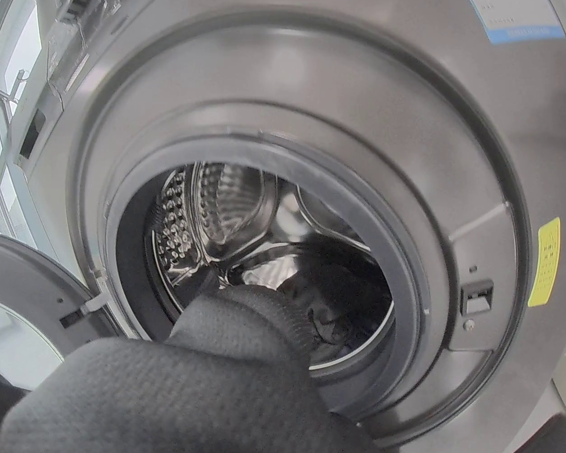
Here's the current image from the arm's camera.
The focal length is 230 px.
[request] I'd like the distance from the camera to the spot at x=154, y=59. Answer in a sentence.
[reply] Seen from the camera, the spot at x=154, y=59 lies at a depth of 4.8 in.
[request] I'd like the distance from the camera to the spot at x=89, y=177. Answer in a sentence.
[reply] Seen from the camera, the spot at x=89, y=177 lies at a depth of 7.1 in.
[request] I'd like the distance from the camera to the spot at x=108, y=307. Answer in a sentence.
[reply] Seen from the camera, the spot at x=108, y=307 lies at a depth of 9.7 in.
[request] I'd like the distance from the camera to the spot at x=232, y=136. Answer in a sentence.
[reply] Seen from the camera, the spot at x=232, y=136 lies at a depth of 5.1 in.
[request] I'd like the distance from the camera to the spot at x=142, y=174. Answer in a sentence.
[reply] Seen from the camera, the spot at x=142, y=174 lies at a depth of 6.1 in.
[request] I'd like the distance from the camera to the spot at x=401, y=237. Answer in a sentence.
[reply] Seen from the camera, the spot at x=401, y=237 lies at a depth of 4.9 in.
